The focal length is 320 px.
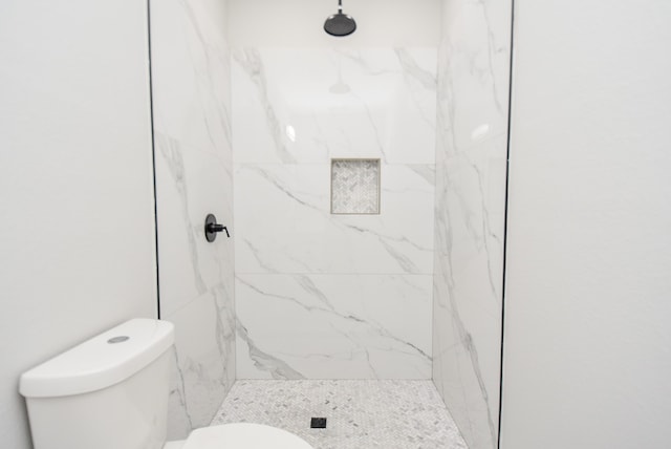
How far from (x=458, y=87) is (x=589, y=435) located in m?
1.43

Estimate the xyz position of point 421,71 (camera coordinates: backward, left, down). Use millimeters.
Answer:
(-1876, -511, -901)

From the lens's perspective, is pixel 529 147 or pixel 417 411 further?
pixel 417 411

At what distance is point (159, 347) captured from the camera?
830mm

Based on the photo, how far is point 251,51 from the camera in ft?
6.19

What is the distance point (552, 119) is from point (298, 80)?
1.42 m

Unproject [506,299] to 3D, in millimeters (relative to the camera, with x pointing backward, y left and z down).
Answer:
(-1120, -604, 264)

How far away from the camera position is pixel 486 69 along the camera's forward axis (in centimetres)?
128

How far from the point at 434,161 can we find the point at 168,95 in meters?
1.43

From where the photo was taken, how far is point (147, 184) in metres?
1.09

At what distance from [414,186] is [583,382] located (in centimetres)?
131

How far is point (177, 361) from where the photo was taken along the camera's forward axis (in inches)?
50.1

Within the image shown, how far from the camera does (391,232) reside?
1937 mm

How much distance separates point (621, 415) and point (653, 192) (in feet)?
1.55

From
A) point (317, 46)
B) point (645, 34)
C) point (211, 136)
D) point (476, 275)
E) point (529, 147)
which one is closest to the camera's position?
point (645, 34)

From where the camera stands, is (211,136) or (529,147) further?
(211,136)

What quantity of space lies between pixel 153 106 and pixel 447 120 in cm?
140

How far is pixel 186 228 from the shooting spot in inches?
53.0

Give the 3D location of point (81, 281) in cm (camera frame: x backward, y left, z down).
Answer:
(-80, 64, 14)

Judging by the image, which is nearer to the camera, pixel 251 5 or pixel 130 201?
pixel 130 201

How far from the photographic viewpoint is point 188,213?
137 cm

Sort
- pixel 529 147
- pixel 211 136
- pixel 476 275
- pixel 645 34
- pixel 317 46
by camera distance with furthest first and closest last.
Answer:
1. pixel 317 46
2. pixel 211 136
3. pixel 476 275
4. pixel 529 147
5. pixel 645 34

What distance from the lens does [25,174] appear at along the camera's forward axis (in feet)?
2.12
